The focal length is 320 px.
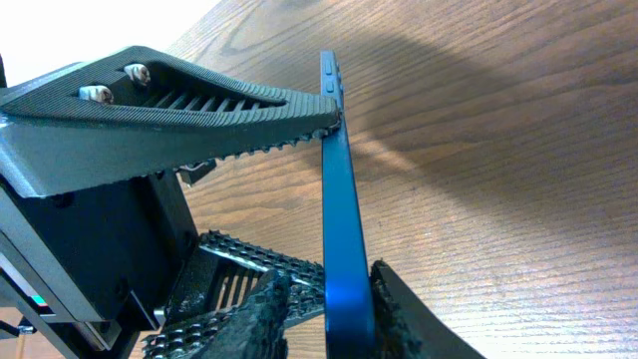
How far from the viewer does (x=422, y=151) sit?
0.253m

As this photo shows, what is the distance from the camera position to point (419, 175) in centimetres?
25.0

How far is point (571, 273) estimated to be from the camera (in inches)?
7.31

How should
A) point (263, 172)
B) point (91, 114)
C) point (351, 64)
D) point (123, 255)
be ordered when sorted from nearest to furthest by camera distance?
point (91, 114) → point (123, 255) → point (351, 64) → point (263, 172)

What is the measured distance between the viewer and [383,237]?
0.838ft

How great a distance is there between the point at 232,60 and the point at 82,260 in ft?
1.268

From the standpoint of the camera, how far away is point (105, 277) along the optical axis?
100 millimetres

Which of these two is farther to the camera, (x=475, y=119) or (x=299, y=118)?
(x=475, y=119)

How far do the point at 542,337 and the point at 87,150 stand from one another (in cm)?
23.8

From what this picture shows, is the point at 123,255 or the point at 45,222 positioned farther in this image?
the point at 123,255

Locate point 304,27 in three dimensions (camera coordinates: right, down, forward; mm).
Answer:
(-13, -169, 363)

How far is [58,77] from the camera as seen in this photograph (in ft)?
0.251

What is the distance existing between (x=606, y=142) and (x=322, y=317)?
231 millimetres

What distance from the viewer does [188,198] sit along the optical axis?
16.25 inches

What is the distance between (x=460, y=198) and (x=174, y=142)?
0.207 meters

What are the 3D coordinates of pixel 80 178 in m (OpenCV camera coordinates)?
(-0.053, 0.000, 0.072)

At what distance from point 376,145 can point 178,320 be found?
201 millimetres

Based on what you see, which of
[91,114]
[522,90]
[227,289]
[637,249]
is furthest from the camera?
[522,90]

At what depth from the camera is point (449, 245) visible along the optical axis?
227mm

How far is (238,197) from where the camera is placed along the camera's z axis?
0.361 metres

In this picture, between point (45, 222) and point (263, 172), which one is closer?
point (45, 222)

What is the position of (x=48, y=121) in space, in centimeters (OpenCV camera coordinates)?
(-5.4, -1.1, 6.5)

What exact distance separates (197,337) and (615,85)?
10.41 inches
